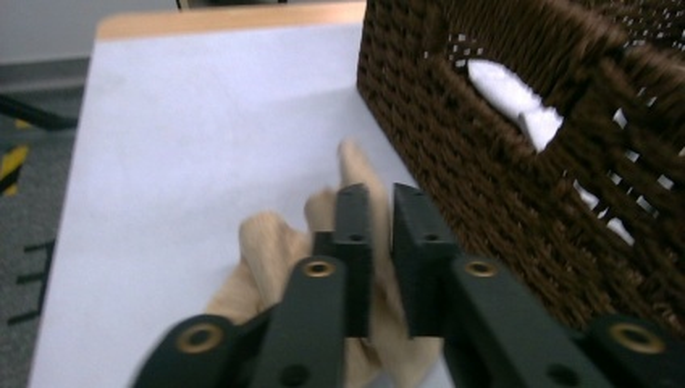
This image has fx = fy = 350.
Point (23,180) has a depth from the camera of 973 mm.
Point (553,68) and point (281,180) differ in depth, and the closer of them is point (553,68).
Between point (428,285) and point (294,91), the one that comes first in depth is point (428,285).
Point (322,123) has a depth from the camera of 258 mm.
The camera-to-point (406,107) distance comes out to 220 mm.
